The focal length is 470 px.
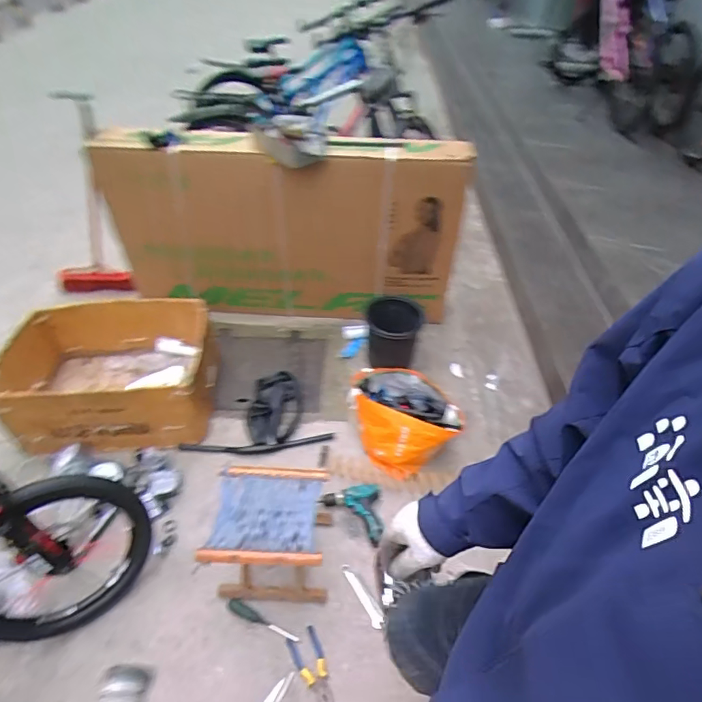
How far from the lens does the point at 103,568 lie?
1212mm

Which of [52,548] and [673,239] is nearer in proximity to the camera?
[52,548]

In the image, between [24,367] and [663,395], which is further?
[24,367]

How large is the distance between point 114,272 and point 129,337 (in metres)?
0.480

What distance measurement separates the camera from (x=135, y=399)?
1482mm

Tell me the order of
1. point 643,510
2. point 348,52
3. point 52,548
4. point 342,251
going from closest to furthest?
point 643,510 → point 52,548 → point 342,251 → point 348,52

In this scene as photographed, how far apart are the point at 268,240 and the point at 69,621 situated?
1.388 metres

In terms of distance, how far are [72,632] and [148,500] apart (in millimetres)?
359

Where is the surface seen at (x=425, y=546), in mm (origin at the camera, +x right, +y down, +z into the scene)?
(95, 249, 595)

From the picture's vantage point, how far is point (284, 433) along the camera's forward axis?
5.475ft

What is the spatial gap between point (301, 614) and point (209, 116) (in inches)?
86.24

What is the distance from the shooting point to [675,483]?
0.234m

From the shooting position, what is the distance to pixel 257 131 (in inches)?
61.63

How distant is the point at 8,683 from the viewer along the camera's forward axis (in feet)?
3.692

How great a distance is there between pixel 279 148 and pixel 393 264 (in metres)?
0.600

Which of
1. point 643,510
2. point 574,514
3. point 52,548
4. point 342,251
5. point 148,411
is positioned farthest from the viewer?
point 342,251

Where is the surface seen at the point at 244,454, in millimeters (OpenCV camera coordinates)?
(-362, 353, 1589)

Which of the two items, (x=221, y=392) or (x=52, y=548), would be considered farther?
(x=221, y=392)

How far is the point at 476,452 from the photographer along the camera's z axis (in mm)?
1681

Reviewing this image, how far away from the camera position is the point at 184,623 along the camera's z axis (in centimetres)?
123.3

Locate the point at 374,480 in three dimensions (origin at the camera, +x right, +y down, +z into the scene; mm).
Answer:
(78, 433, 1563)

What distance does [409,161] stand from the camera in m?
1.577

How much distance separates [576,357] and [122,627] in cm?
170.9
